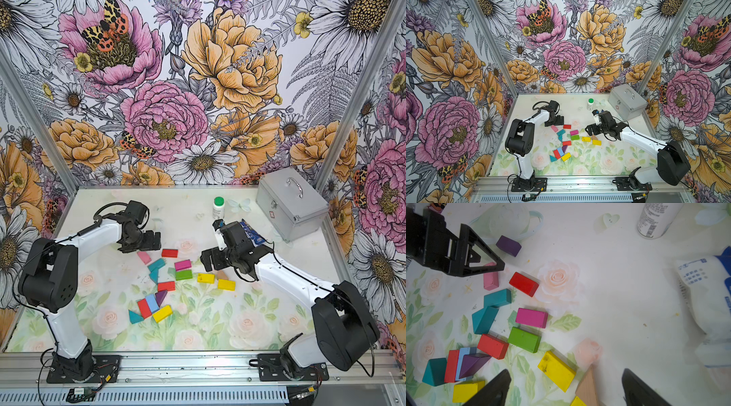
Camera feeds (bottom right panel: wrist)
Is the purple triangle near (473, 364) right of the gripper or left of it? left
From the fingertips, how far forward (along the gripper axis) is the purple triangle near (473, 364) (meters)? 0.085
